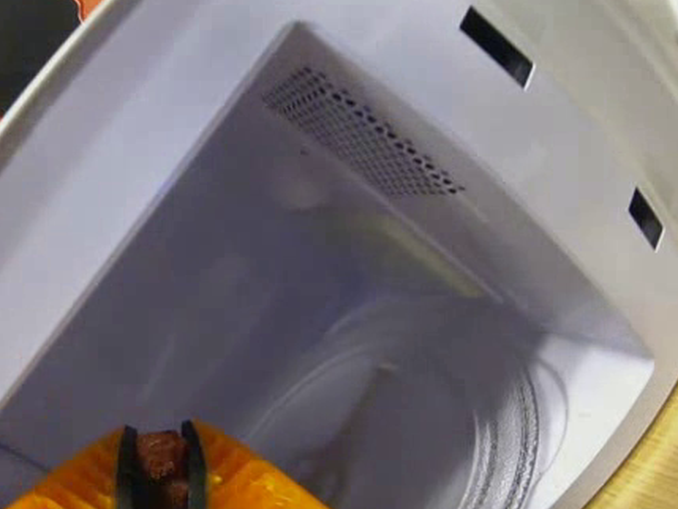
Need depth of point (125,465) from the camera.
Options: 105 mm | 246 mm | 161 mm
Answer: 105 mm
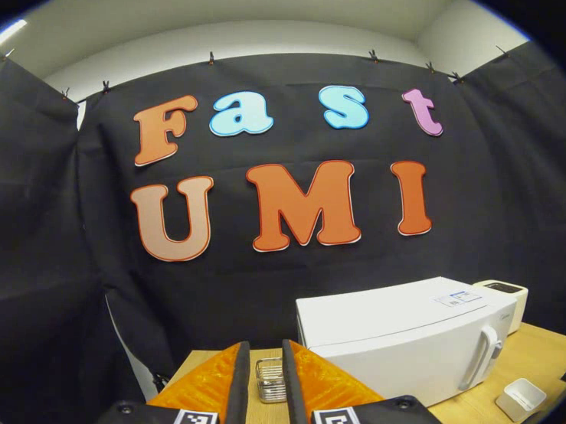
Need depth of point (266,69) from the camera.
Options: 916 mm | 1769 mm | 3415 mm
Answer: 916 mm
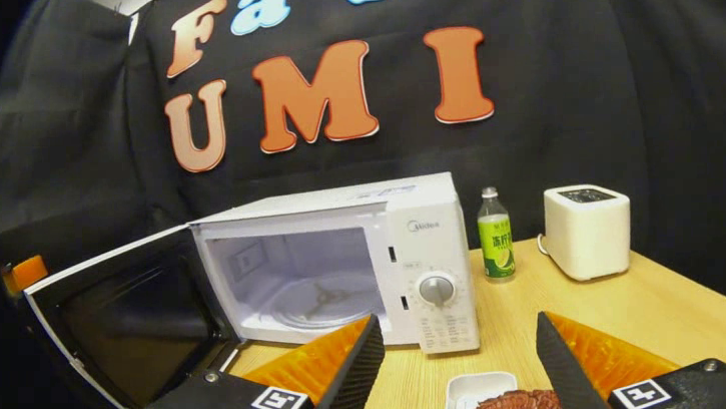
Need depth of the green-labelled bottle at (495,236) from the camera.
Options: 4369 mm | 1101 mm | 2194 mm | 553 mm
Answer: 553 mm
